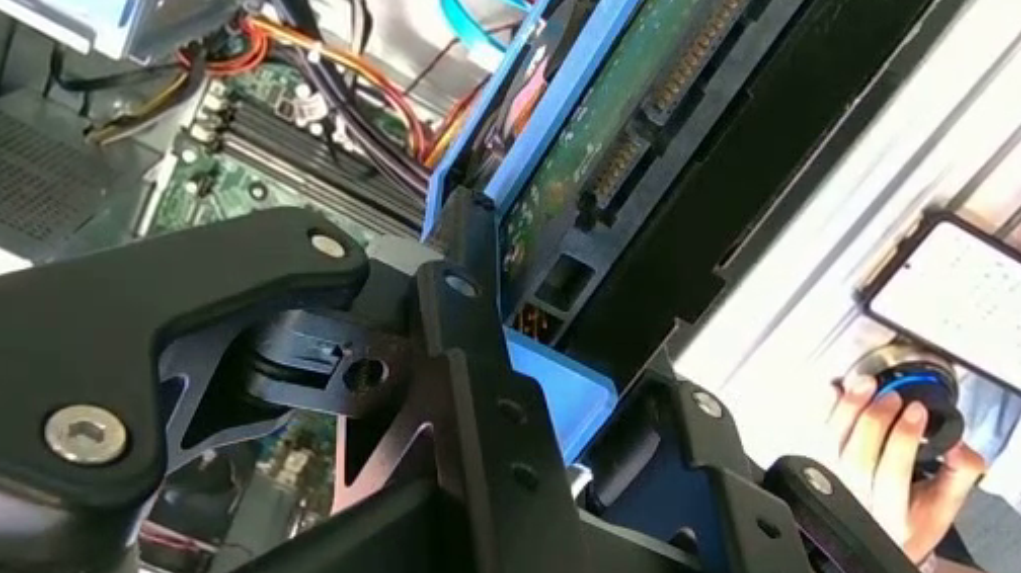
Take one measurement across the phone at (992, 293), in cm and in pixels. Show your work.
Physical size ≈ 7.9 cm
Edges: (957, 360), (1015, 251)
Size in the image = √((1015 - 957)² + (360 - 251)²) = 123 px
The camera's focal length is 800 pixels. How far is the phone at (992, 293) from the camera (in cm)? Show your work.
Depth = focal length × physical size / size in the image = 800 × 7.9 / 123 = 51.4 cm
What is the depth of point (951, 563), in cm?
68.2
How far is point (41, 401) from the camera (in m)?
0.069
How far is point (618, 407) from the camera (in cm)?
13.4
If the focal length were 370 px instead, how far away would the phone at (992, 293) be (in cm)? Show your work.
Depth = focal length × physical size / size in the image = 370 × 7.9 / 123 = 23.8 cm
